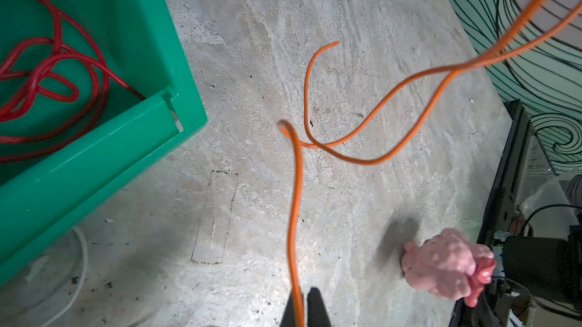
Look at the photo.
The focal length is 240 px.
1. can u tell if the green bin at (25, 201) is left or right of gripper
left
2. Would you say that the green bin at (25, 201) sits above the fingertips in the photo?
yes
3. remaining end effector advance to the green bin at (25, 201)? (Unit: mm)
11
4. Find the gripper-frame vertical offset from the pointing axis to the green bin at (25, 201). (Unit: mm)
up by 36
